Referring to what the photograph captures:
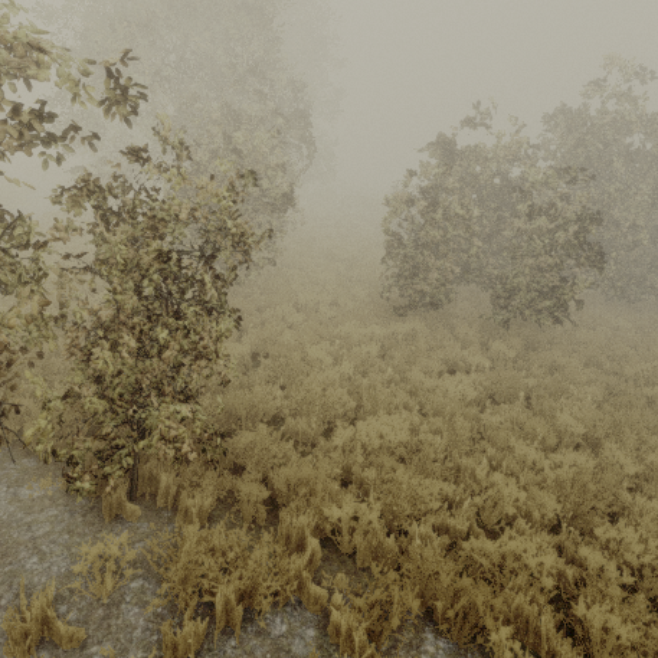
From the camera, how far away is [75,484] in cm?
435

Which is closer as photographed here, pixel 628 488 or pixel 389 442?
pixel 389 442

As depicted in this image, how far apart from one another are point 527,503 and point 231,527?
11.8ft

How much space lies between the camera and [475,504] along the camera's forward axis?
20.3 feet

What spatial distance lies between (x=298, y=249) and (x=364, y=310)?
232 inches

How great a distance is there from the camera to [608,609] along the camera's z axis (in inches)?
183

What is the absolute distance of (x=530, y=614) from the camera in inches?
182

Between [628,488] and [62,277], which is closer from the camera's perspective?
[62,277]

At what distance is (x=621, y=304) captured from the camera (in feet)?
57.6

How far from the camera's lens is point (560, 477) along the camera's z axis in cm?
647

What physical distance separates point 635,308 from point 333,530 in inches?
623

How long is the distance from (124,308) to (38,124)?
1.82 m

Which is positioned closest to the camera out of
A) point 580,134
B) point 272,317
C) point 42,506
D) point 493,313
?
point 42,506

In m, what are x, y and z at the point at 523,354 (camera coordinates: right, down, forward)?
(4.51, 0.54, 11.31)

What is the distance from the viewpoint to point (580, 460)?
680 cm

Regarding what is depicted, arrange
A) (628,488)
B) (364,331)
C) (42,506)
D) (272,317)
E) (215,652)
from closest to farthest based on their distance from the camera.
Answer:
(215,652)
(42,506)
(628,488)
(364,331)
(272,317)

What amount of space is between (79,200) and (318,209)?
1094 inches

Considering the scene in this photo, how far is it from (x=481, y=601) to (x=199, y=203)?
4.38m

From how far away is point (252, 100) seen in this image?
59.0 feet

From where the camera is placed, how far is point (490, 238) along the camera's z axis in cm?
1382

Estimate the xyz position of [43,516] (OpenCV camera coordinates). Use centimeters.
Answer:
(-296, 191, 476)

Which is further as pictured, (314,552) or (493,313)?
(493,313)

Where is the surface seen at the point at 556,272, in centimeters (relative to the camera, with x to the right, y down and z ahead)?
(552, -145, 1166)
